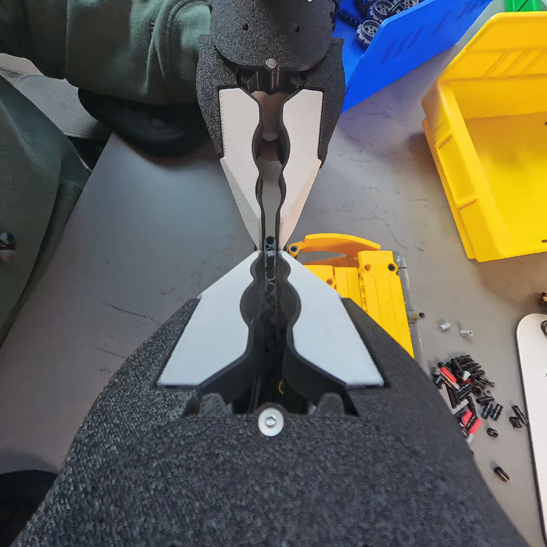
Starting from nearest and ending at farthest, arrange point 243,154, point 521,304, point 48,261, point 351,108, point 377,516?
1. point 377,516
2. point 243,154
3. point 48,261
4. point 521,304
5. point 351,108

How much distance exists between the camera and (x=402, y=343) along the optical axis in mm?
138

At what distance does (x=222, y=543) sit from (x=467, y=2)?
0.47 metres

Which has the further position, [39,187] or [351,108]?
[351,108]

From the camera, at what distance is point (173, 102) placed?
0.795ft

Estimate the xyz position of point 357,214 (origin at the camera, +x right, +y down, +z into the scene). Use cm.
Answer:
(9.7, -6.8, 26.6)

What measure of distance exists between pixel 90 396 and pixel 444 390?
32.4cm

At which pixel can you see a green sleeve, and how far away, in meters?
(133, 50), 0.209 meters

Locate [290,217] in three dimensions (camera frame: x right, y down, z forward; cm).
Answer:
(1.1, -3.7, 15.1)

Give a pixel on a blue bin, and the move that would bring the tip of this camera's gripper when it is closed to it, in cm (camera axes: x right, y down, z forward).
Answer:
[399, 50], offset (13.9, -23.0, 9.9)

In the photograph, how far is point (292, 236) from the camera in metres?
0.25

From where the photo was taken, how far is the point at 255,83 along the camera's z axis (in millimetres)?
147

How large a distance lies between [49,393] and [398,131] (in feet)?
1.53

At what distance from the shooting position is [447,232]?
0.27m

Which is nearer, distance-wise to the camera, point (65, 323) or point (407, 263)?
point (65, 323)

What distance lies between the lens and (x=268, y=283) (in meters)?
0.14

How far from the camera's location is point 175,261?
0.23 metres

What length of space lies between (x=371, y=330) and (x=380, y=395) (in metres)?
0.02

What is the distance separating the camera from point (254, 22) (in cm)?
13.5
